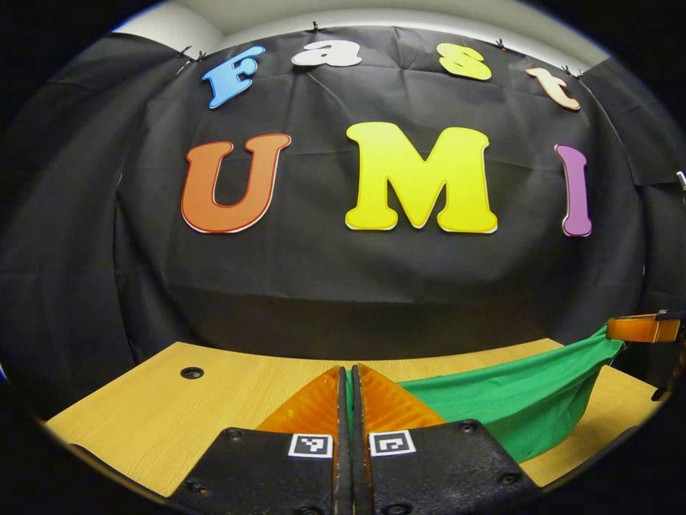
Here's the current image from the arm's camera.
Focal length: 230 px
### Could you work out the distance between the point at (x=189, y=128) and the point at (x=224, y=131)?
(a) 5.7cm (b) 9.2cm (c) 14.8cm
(c) 14.8cm

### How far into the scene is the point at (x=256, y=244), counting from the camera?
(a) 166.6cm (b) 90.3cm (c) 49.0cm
(c) 49.0cm

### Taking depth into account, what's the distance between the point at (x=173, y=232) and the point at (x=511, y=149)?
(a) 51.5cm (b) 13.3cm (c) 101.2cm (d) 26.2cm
(c) 101.2cm

